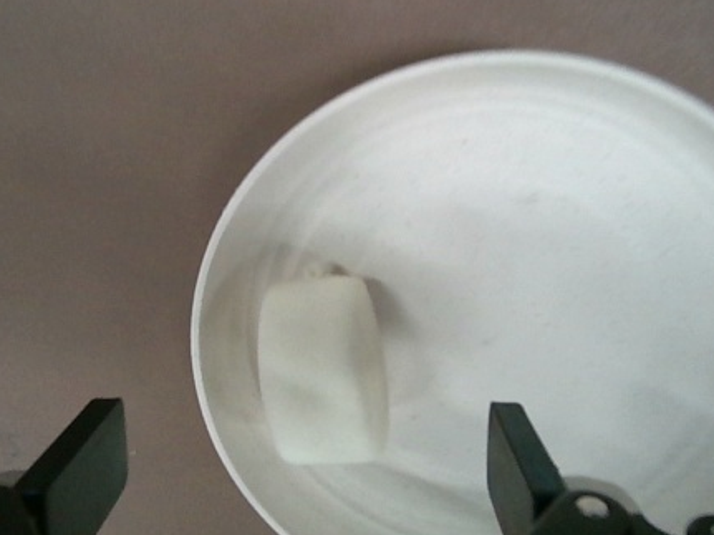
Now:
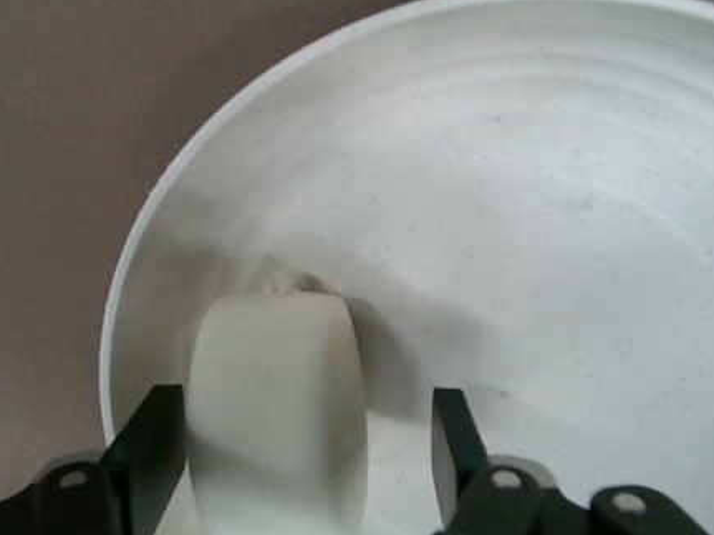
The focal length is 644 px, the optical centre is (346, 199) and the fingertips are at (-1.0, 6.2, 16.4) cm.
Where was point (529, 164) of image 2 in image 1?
[489, 173]
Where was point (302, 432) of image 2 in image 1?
[339, 371]
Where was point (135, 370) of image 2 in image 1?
[216, 339]
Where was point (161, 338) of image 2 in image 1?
[233, 315]
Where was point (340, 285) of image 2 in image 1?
[359, 269]
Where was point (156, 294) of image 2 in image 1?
[228, 284]
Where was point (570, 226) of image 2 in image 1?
[522, 215]
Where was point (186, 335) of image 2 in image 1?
[249, 311]
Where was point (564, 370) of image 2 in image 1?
[528, 321]
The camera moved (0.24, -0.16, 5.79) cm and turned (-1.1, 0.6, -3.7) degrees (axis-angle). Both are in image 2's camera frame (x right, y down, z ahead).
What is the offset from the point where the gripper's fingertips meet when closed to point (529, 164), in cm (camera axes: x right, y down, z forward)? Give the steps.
Same point in image 1: (489, 173)
Lens distortion: small
Without the rotation = (489, 173) rotated by (1.1, -0.6, 3.7) degrees = (484, 170)
Shift in x = 484 − 529 = -45 px
Pixels from centre = 484 − 346 = 138 px
Depth = (focal length × move right − pixels from centre × move ahead) ÷ shift = (644 × 0.24 − 138 × 5.79) ÷ (-45) = (154.56 − 799.02) ÷ (-45) = -644.46 ÷ (-45) = 14.3 cm
Right of the camera = (x − centre x) × depth ÷ focal length = (529 − 346) × 14.3 ÷ 644 = 4.1 cm
Down from the camera = (y − centre y) × depth ÷ focal length = (164 − 199) × 14.3 ÷ 644 = -0.8 cm
Offset = (right, down, depth) − fingertips = (4.1, -0.8, 14.3) − (-1.0, 6.2, 16.4) = (5.1, -7.0, -2.1) cm
Between the fingers? no
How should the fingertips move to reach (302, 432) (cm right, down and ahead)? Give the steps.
Same point in image 1: (339, 371)
Lens distortion: small
Without the rotation = (339, 371) rotated by (1.1, -0.6, 3.7) degrees = (322, 357)
Shift in y = 357 − 432 = -75 px
Pixels from centre = 357 − 199 = 158 px
Depth = (focal length × move down − pixels from centre × move ahead) ÷ shift = (644 × (-0.16) − 158 × 5.79) ÷ (-75) = (-103.04 − 914.82) ÷ (-75) = -1017.86 ÷ (-75) = 13.6 cm
Right of the camera = (x − centre x) × depth ÷ focal length = (302 − 346) × 13.6 ÷ 644 = -0.9 cm
Down from the camera = (y − centre y) × depth ÷ focal length = (432 − 199) × 13.6 ÷ 644 = 4.9 cm
Offset = (right, down, depth) − fingertips = (-0.9, 4.9, 13.6) − (-1.0, 6.2, 16.4) = (0.1, -1.3, -2.8) cm
Between the fingers? maybe
